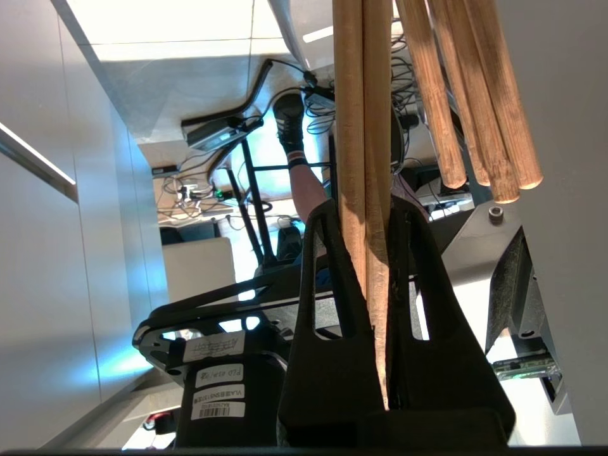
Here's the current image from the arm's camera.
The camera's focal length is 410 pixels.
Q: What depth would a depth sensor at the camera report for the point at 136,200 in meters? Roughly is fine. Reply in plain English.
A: It's roughly 1.16 metres from the lens.
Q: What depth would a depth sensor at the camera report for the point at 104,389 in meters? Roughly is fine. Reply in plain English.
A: It's roughly 0.65 metres from the lens.
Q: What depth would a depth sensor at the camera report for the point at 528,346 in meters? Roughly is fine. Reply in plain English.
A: It's roughly 0.36 metres from the lens.
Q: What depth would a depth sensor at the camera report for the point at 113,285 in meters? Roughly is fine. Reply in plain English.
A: It's roughly 0.80 metres from the lens.
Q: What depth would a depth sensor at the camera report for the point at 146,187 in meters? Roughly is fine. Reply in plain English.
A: It's roughly 1.36 metres from the lens.
